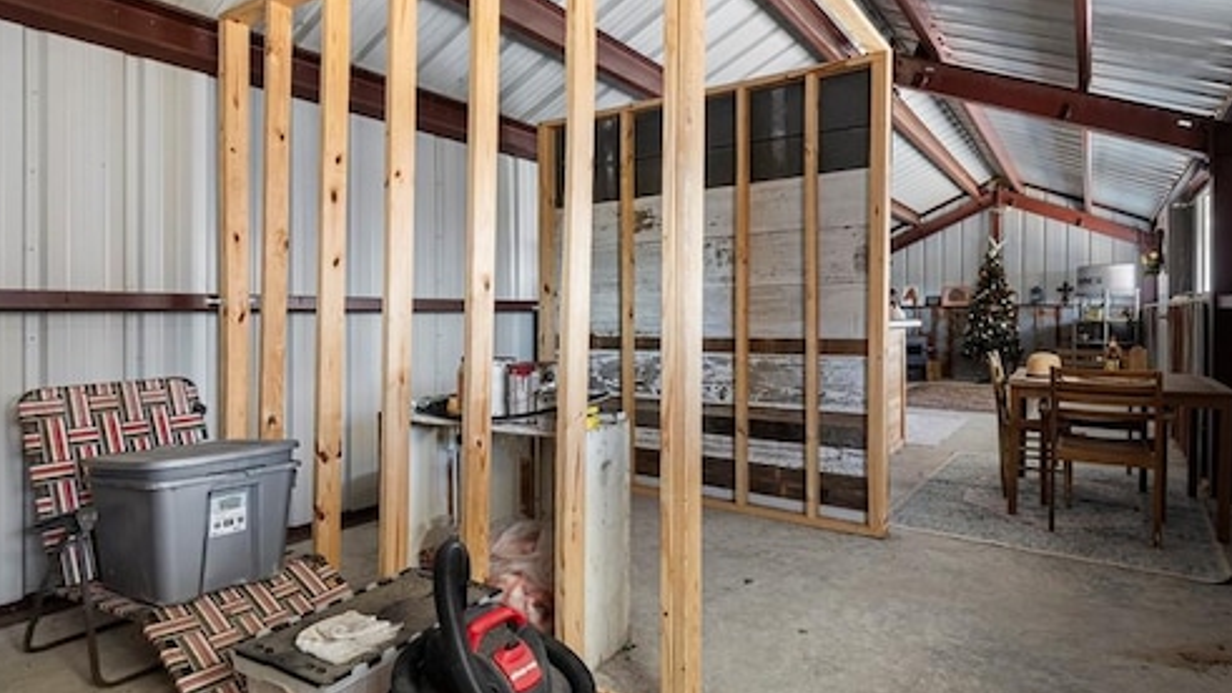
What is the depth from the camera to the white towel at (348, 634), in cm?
174.4
